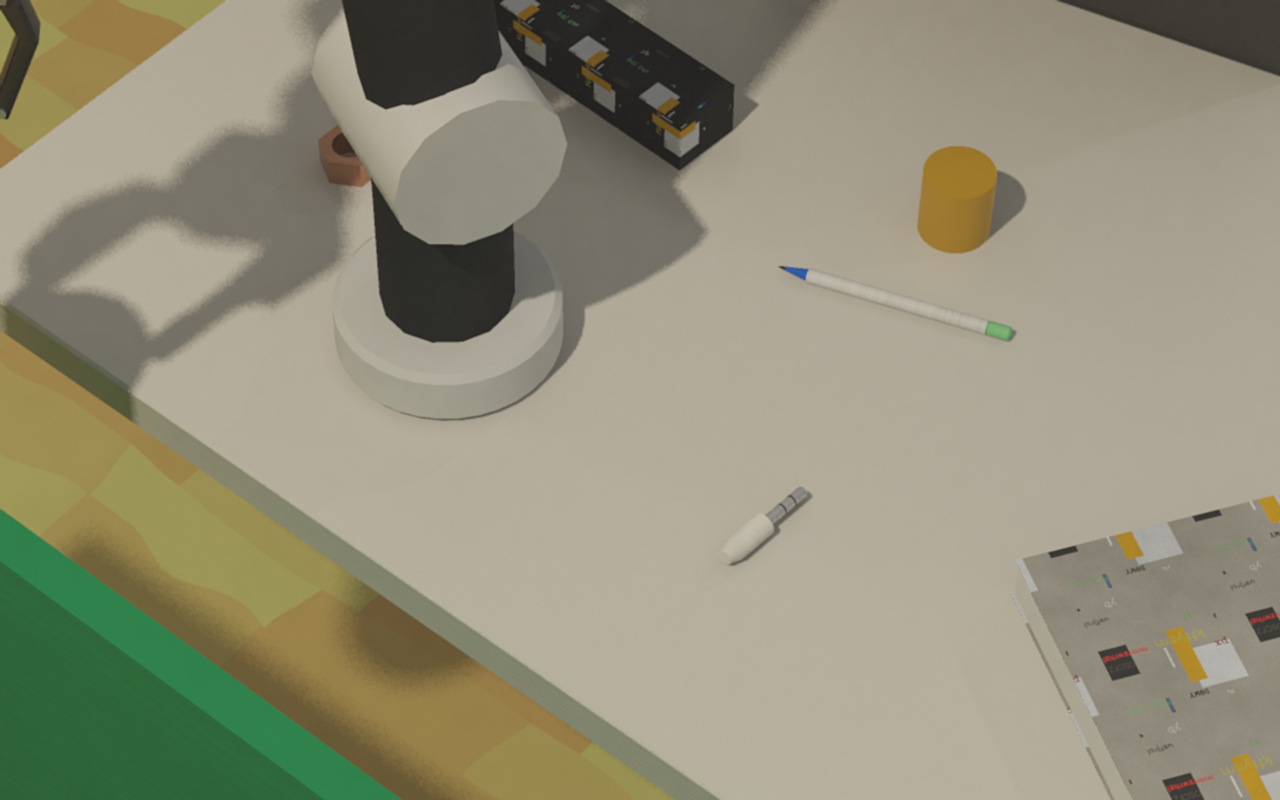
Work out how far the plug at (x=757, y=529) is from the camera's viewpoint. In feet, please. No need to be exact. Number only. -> 6
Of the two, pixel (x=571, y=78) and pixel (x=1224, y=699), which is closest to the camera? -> pixel (x=1224, y=699)
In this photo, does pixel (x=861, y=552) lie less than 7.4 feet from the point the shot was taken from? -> Yes
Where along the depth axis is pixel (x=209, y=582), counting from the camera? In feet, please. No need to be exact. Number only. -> 8
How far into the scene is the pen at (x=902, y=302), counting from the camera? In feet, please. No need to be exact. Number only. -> 6
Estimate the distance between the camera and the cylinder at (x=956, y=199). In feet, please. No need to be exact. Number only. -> 6
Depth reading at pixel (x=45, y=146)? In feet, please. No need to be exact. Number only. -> 6
